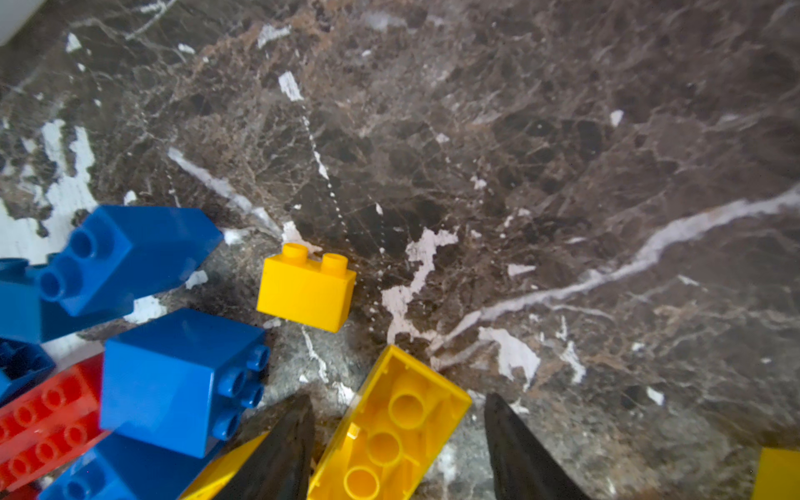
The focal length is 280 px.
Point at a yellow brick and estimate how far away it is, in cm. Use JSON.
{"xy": [393, 433], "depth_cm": 9.4}
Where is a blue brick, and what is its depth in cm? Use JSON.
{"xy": [126, 469], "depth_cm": 9.5}
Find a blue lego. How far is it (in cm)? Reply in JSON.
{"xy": [184, 367], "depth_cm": 9.3}
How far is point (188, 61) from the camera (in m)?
0.113
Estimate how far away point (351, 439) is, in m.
0.098
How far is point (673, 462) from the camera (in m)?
0.112
